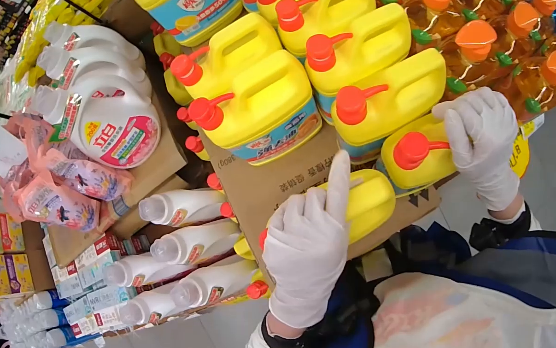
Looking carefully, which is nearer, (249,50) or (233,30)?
(233,30)

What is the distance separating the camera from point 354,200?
0.243m

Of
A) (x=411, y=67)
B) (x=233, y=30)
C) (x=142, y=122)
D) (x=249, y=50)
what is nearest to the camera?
(x=411, y=67)

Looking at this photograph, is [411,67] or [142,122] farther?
[142,122]

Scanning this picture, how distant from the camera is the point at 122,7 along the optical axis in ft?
2.039

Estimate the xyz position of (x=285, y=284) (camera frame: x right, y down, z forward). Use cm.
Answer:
(0.7, 10.1, 24.3)

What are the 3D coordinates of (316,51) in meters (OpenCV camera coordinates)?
(0.042, -0.134, 0.289)

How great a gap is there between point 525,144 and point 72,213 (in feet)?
3.266

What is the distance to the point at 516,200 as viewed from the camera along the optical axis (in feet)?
0.860

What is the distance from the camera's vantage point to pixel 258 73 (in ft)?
0.975

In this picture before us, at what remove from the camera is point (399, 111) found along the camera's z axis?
0.285 meters

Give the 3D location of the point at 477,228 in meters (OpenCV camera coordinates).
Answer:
(0.259, 0.070, 0.296)

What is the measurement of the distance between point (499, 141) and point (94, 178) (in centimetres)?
67.0

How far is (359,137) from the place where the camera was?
304mm

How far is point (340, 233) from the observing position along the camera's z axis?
0.749 feet

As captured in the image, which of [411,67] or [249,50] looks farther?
[249,50]

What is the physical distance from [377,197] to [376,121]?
0.298 feet

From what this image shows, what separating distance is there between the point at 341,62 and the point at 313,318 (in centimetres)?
28.8

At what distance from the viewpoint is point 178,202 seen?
55.0cm

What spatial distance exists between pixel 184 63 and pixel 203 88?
0.152 feet

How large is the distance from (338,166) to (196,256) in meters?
0.404

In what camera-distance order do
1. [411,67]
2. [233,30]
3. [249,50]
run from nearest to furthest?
[411,67]
[233,30]
[249,50]

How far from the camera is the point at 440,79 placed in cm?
27.3
